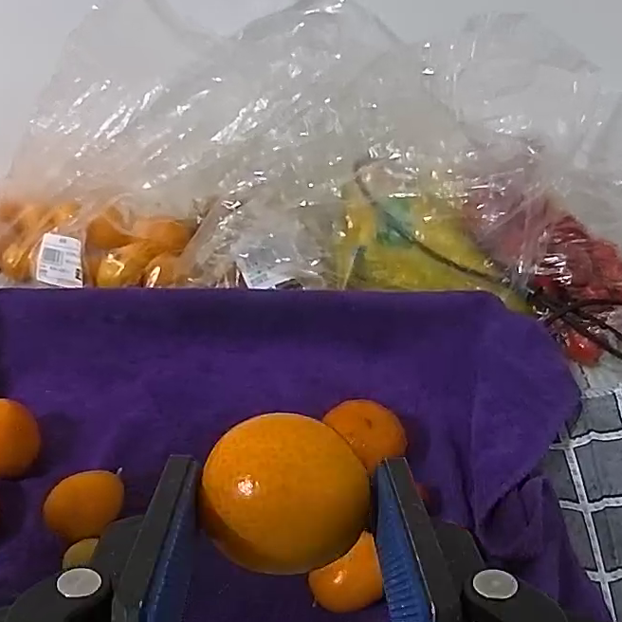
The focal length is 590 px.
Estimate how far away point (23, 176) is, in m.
0.407
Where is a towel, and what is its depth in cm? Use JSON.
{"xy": [131, 379], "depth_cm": 34.1}
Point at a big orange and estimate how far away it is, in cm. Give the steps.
Pixel: (283, 499)
Edges: (199, 493), (369, 493)
Size in pixels = 369 - 199 = 170 px
Actual size: about 3.3 cm
Depth = focal length * actual size / size in pixels = 590 * 3.3 / 170 = 11.5 cm
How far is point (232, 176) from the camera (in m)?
0.383
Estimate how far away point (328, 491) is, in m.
0.107
